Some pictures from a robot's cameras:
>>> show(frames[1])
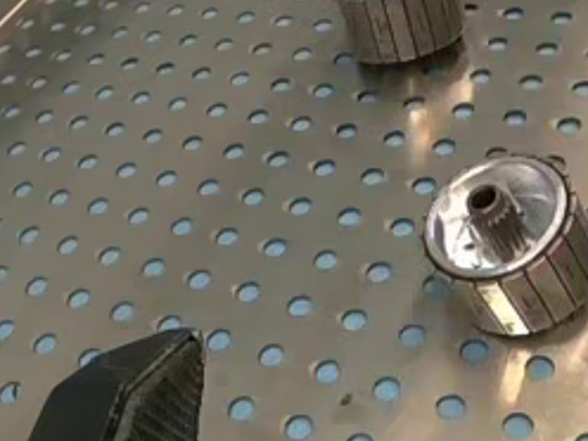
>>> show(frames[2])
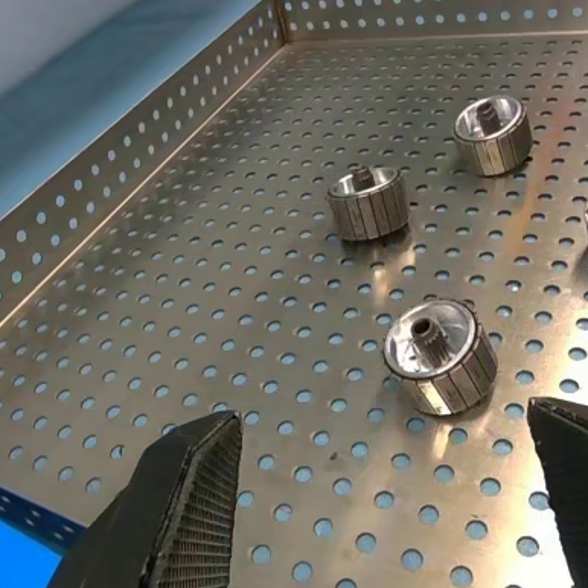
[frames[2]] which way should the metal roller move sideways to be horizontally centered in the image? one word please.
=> Left.
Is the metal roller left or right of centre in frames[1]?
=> Right.
